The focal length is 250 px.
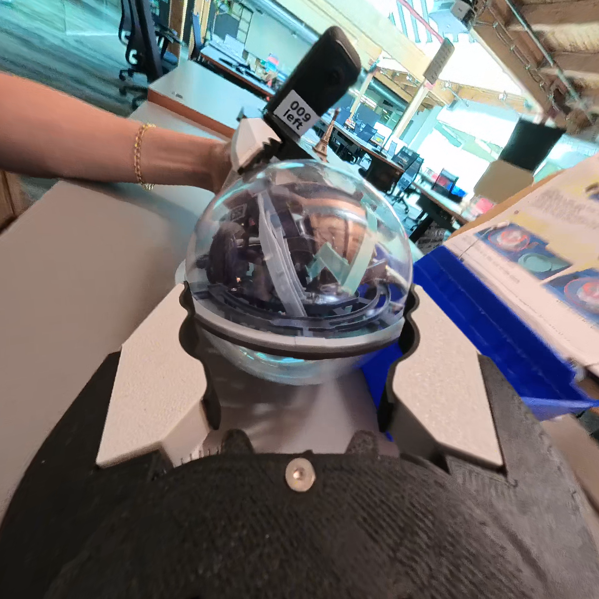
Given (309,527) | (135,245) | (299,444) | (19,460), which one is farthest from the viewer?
(135,245)

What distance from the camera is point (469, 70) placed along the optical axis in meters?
4.897

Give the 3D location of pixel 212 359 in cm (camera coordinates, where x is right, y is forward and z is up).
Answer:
(-6.9, 19.9, -4.7)

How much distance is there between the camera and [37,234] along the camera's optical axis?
206mm

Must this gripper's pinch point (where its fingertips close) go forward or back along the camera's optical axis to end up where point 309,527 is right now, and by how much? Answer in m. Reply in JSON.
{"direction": "back", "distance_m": 0.110}

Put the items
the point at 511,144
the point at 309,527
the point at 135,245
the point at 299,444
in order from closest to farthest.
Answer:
the point at 309,527
the point at 299,444
the point at 135,245
the point at 511,144

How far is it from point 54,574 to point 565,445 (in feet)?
1.776

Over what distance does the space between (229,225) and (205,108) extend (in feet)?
2.582

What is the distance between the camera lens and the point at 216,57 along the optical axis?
237.4 cm

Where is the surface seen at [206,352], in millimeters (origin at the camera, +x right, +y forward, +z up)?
(-74, 201, -42)

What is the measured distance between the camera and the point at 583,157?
183.03 inches

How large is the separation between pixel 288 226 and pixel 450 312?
358 mm

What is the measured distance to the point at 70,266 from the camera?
19.9 cm

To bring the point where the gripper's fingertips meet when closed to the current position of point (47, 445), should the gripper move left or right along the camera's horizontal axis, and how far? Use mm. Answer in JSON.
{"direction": "left", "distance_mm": 58}

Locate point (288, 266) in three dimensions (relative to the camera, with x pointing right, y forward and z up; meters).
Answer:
(-0.005, 0.117, 0.016)

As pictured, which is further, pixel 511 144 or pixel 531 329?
pixel 511 144

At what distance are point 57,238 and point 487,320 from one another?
485mm

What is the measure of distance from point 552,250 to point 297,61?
610.0 centimetres

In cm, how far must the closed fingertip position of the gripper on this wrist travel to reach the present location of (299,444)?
12.4

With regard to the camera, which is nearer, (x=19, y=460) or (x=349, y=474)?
(x=349, y=474)

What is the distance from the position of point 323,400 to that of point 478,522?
183 millimetres

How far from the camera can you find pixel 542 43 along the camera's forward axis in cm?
437.1

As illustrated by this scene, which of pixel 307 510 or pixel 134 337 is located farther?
pixel 134 337

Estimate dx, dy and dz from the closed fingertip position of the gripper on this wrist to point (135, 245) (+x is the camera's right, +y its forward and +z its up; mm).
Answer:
(-161, 94, 38)

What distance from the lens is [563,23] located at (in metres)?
3.618

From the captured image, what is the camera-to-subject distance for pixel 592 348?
10.76 inches

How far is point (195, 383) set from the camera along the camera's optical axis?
0.072m
